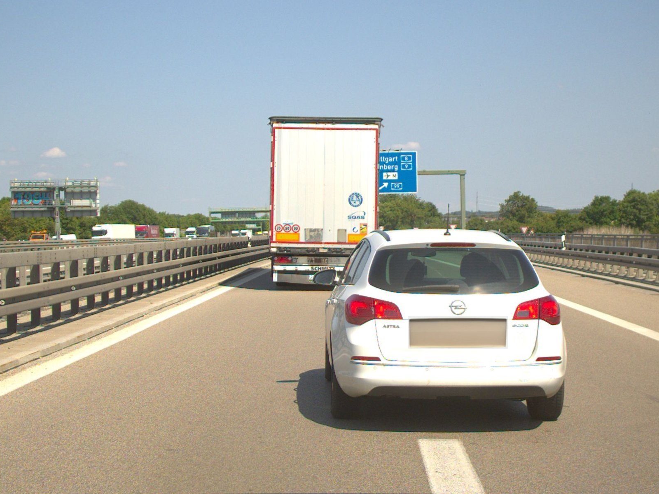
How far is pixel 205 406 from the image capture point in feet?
38.8

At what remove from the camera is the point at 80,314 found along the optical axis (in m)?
22.0

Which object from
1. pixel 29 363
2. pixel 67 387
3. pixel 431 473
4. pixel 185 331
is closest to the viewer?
pixel 431 473

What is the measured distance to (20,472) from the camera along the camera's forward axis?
8624 millimetres

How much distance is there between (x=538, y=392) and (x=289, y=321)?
41.8 feet

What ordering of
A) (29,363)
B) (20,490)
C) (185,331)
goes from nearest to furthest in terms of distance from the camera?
1. (20,490)
2. (29,363)
3. (185,331)

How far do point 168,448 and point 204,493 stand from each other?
1.60 m

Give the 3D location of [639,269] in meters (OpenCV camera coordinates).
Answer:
(8.90, 0.65, 40.56)

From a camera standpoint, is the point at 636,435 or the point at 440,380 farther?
the point at 636,435

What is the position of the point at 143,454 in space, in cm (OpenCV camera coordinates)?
(-124, 137, 939)

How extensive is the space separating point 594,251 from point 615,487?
3953 cm

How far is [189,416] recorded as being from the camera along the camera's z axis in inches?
443

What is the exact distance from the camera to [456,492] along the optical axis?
8.14 metres

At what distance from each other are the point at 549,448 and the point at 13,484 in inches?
143

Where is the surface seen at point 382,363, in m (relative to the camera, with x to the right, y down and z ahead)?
(0.35, 0.77, 9.39)

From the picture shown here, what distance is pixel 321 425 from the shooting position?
10.7 m

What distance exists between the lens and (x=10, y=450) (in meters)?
9.45

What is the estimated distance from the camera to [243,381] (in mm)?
13720

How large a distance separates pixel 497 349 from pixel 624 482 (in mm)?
1404

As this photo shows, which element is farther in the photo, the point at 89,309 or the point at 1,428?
the point at 89,309

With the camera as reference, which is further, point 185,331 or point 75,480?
point 185,331

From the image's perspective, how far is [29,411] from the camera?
37.5ft

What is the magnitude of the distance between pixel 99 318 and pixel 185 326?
1419 millimetres
